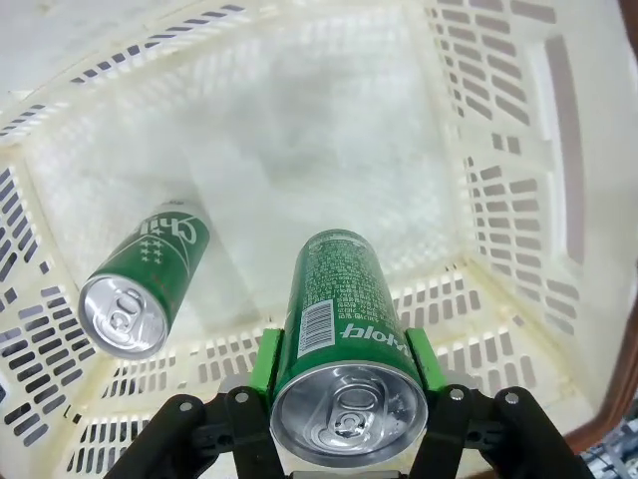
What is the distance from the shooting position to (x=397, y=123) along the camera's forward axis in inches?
10.28

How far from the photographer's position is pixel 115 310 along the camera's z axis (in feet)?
0.523

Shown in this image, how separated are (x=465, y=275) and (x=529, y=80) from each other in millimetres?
183

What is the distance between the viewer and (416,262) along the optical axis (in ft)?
1.004

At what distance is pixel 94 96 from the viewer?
0.756 feet

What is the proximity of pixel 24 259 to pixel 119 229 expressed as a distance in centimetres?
9.3

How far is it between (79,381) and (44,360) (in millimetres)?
46

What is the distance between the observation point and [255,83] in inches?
9.62

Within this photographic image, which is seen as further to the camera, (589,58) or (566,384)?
(566,384)

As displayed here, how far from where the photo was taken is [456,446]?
0.249 feet

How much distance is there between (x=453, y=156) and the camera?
10.42 inches

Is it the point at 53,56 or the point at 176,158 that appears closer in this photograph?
the point at 53,56

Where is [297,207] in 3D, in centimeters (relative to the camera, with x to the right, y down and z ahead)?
(-1.6, -3.0, 28.2)

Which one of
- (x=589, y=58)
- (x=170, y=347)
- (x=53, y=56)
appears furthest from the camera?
(x=170, y=347)

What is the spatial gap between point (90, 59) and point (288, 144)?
15.4 cm

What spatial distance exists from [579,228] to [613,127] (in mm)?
55

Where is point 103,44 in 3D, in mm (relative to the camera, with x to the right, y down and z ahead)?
(-112, -105, 143)

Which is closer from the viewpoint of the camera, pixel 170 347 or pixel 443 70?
pixel 443 70

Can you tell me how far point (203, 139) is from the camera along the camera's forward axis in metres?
0.257

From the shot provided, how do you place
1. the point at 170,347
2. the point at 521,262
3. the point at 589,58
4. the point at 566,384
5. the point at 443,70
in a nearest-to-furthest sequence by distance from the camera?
the point at 589,58
the point at 566,384
the point at 521,262
the point at 443,70
the point at 170,347

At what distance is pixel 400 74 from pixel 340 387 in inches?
9.05

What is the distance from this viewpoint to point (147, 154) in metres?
0.257

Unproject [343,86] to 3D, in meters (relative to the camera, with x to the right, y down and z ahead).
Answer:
(0.019, -0.118, 0.250)
